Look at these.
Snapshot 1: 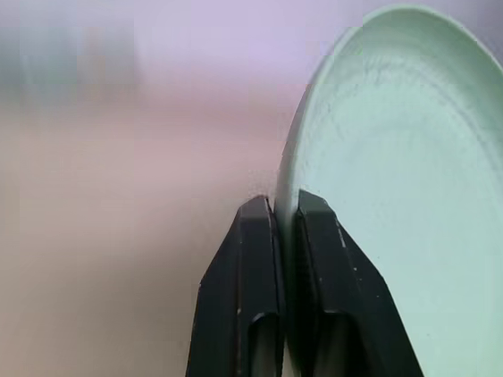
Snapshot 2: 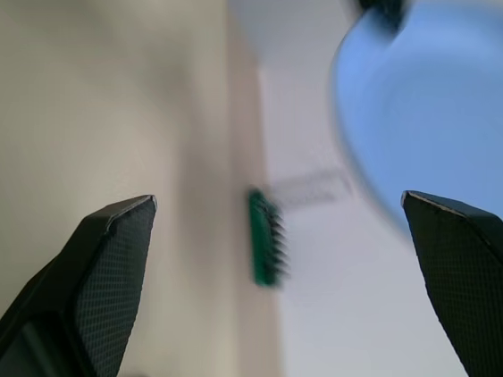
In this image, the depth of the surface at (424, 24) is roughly 23.0 cm.
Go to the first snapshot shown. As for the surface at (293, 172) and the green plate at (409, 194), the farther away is the green plate at (409, 194).
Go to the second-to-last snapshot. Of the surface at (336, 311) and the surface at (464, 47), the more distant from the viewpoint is the surface at (464, 47).
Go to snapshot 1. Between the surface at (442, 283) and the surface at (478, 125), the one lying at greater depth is the surface at (478, 125).
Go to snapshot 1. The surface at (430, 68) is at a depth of 16.5 cm.
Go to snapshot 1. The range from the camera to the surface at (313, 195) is 8.4 cm.
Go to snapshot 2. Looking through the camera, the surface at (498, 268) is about 6.4 cm away.
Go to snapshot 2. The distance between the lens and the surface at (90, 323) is 6.2 cm.
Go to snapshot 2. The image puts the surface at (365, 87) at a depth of 20.6 cm.
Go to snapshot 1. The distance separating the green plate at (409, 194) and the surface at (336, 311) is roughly 10.5 cm.
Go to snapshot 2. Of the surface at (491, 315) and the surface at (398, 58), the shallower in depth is the surface at (491, 315).
